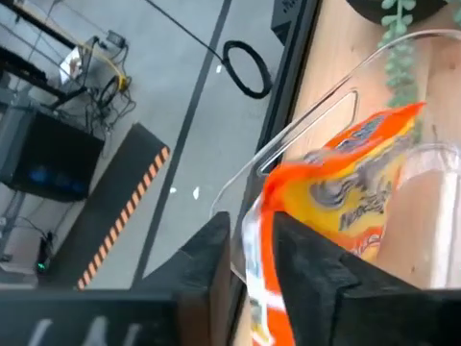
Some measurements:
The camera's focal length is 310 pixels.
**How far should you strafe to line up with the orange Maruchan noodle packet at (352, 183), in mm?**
right: 42mm

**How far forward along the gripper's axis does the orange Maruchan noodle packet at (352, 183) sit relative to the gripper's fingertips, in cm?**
2.1cm

